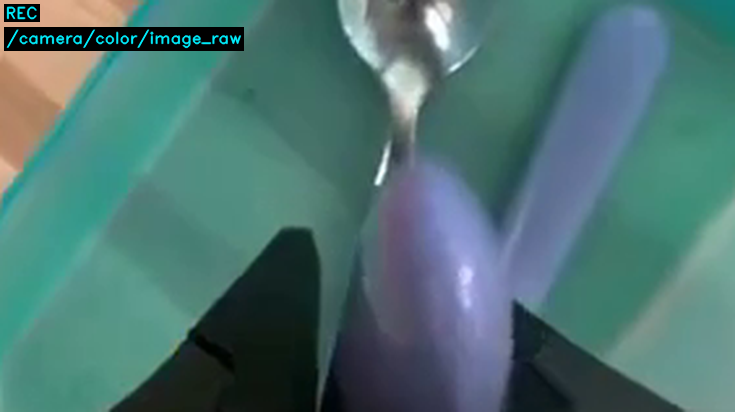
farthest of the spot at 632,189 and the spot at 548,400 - the spot at 632,189
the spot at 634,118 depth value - 0.195 m
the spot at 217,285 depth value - 0.198 m
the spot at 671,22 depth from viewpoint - 0.196 m
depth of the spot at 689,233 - 0.203 m
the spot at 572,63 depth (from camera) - 0.196 m
